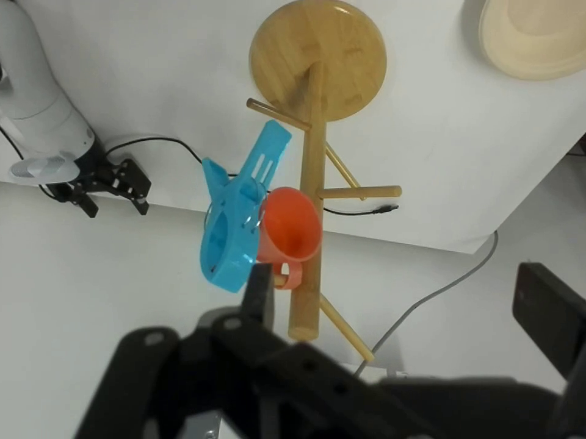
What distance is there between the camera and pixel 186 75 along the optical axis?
564 mm

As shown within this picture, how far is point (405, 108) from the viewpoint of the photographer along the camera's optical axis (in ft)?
1.91

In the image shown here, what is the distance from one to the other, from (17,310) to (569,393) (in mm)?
739

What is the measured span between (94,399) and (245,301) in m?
0.05

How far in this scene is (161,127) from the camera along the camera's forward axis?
0.64 meters

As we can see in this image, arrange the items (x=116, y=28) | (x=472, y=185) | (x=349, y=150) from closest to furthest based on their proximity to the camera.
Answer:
(x=116, y=28) < (x=349, y=150) < (x=472, y=185)

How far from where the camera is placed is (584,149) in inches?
41.13

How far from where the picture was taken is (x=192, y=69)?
55.7cm

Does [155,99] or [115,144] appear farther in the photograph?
[115,144]

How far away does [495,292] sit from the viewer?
844 millimetres

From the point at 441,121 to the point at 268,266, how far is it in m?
0.52

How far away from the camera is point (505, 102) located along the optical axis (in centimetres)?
56.6

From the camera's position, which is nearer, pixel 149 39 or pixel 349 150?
pixel 149 39

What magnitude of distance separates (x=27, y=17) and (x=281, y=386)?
57.7 centimetres

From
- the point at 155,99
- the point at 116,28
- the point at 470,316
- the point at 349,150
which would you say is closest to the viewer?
the point at 116,28

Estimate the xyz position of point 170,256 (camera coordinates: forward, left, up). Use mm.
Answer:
(752, 203, -62)

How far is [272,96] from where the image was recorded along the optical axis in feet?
1.86

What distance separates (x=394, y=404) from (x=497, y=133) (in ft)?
2.00

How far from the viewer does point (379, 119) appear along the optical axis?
600 millimetres

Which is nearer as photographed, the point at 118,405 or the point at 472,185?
the point at 118,405

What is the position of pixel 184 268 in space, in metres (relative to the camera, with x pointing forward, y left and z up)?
(0.744, 0.178, -0.081)

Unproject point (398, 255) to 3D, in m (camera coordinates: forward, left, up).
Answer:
(0.844, -0.200, -0.068)

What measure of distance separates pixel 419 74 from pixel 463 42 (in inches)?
2.33
